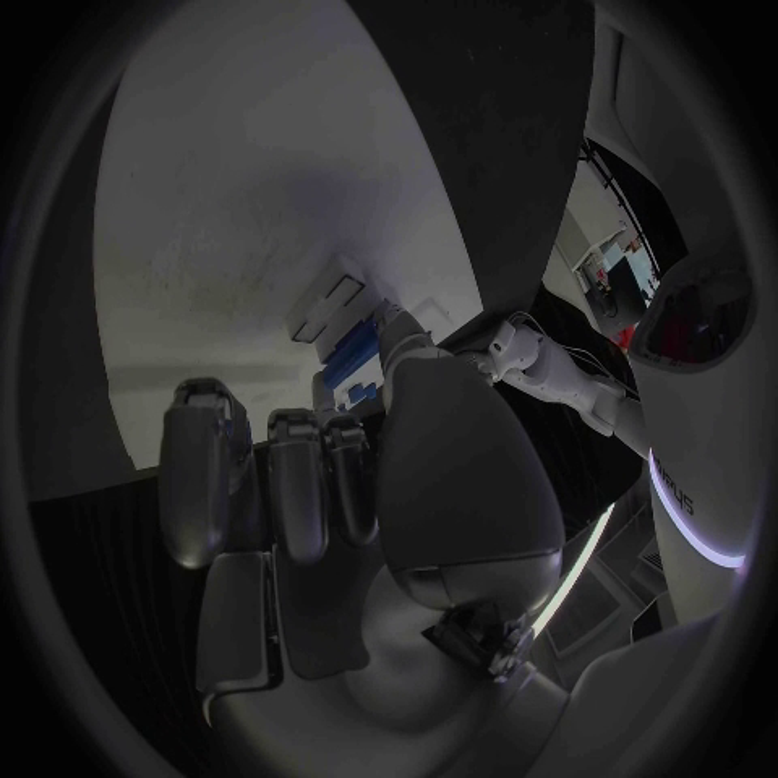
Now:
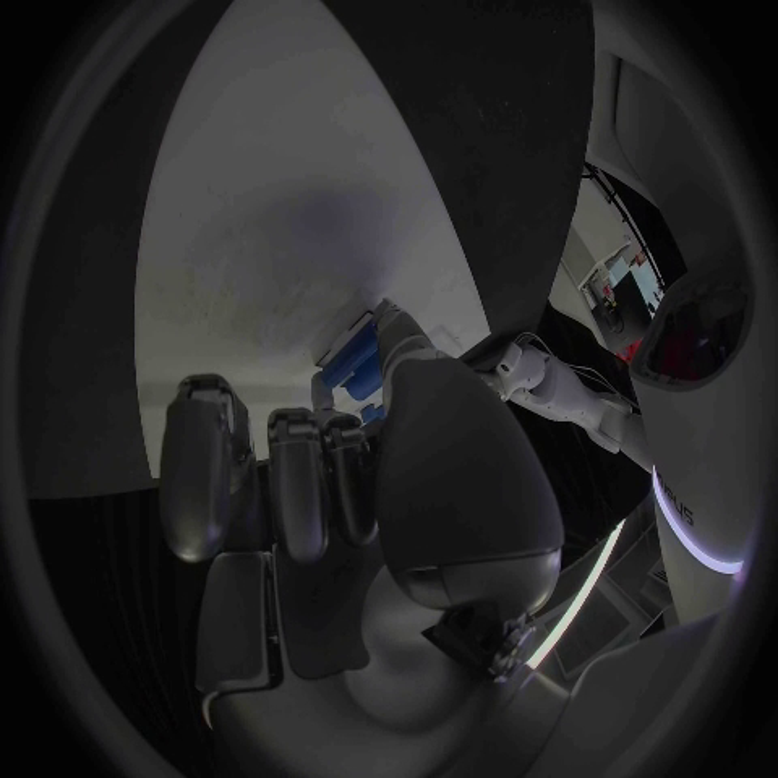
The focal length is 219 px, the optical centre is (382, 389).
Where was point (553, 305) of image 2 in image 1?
[546, 287]
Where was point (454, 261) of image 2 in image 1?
[444, 225]
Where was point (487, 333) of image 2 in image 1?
[479, 310]
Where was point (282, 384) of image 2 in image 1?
[260, 363]
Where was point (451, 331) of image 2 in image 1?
[441, 305]
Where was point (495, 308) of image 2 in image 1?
[488, 283]
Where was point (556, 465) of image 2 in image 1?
[548, 447]
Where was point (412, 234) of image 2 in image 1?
[395, 189]
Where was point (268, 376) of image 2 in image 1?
[243, 354]
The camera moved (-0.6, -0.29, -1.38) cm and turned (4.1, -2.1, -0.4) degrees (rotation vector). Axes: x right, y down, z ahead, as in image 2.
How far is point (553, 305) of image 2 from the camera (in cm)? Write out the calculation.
Same point in image 1: (546, 287)
Lens distortion: too large to triangulate
Estimated depth ≈ 116.7 cm
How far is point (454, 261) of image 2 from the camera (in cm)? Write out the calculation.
Same point in image 1: (444, 225)
Lens distortion: too large to triangulate
Estimated depth ≈ 14.4 cm
